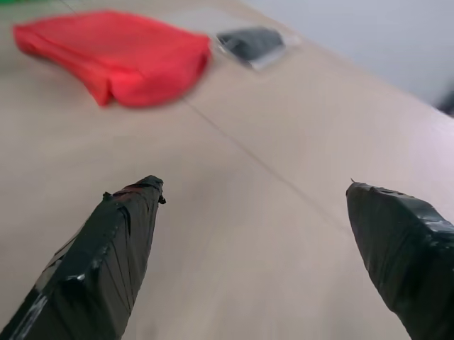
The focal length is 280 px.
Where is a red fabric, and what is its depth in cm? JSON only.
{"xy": [139, 60], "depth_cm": 32.4}
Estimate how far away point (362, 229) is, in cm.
9.0
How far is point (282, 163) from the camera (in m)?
0.306
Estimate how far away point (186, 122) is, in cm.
32.6
